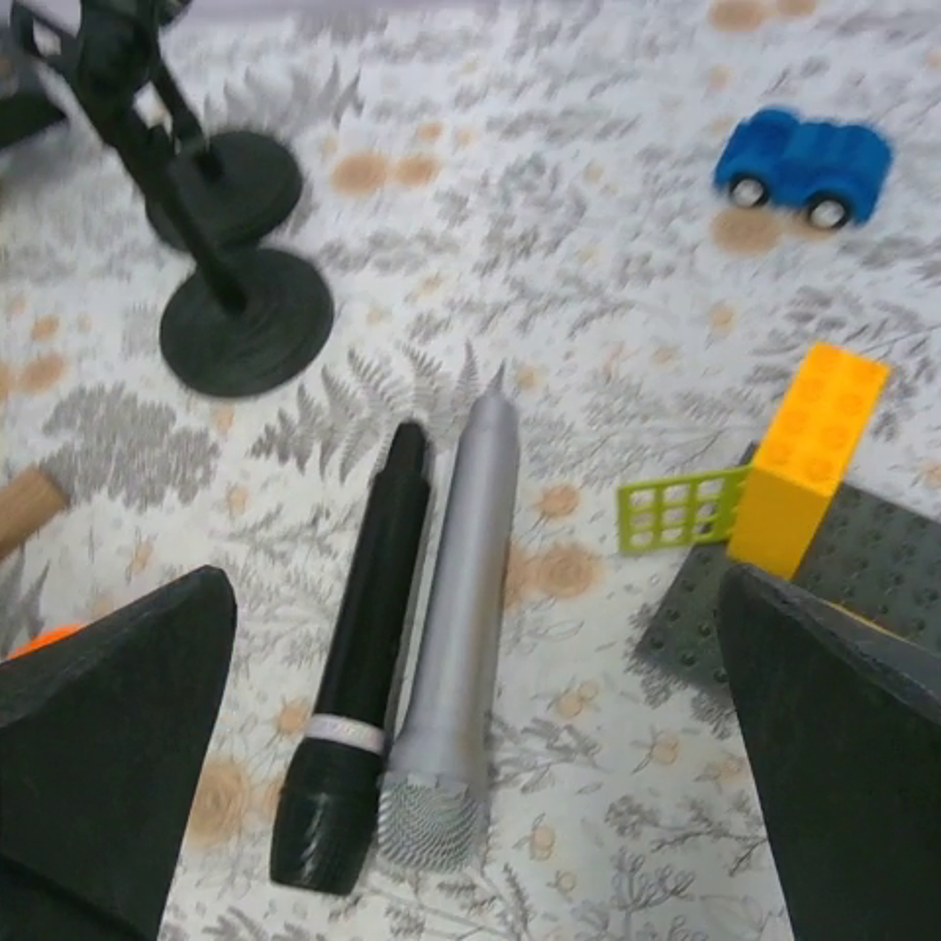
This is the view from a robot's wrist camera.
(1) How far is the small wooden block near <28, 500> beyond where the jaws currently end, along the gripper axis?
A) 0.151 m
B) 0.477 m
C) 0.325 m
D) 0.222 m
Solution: D)
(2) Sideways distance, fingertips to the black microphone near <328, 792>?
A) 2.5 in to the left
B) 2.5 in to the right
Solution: A)
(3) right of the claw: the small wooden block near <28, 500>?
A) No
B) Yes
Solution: A)
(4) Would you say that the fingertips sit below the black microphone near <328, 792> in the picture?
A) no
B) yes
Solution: A)
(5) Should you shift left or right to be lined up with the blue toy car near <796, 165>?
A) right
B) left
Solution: A)
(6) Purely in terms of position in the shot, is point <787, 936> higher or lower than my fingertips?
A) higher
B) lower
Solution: B)
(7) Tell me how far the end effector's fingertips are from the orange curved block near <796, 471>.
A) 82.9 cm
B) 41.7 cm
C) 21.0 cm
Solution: C)
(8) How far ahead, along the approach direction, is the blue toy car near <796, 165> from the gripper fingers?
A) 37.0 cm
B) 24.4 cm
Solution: A)
